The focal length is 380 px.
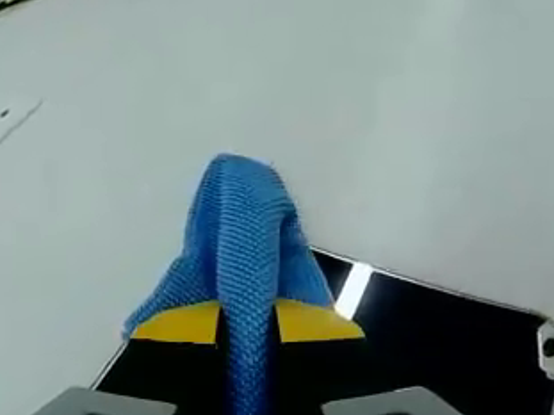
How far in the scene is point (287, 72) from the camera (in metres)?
0.232

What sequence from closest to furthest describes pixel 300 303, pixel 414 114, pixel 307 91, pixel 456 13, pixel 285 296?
pixel 300 303, pixel 285 296, pixel 414 114, pixel 307 91, pixel 456 13

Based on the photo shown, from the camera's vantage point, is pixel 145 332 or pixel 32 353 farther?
pixel 32 353

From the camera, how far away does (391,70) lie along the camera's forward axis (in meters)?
0.221

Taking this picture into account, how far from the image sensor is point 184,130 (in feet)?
0.693

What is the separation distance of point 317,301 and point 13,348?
0.140 meters

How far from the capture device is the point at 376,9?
0.271 metres

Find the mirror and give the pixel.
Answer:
(448,353)

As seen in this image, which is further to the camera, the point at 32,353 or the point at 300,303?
the point at 32,353

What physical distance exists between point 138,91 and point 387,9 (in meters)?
0.210

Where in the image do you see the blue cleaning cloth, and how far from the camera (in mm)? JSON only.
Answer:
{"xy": [239, 235], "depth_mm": 122}

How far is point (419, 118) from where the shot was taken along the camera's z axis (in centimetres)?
19.3

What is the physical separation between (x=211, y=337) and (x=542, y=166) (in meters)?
0.178

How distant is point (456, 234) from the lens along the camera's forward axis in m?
0.150

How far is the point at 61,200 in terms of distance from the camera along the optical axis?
190 millimetres

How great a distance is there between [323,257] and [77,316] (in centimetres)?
11.0

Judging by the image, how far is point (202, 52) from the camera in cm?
26.3

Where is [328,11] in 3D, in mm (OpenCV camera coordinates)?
(46, -158, 277)

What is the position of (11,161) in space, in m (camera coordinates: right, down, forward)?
(-0.187, -0.025, 0.217)
